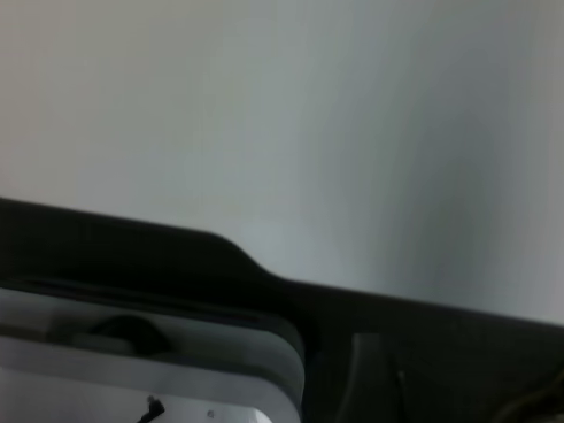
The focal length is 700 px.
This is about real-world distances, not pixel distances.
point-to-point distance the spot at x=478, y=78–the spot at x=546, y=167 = 0.080 metres
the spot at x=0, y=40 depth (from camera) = 0.507 metres
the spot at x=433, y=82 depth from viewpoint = 0.493 metres
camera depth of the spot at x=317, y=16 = 0.491 metres
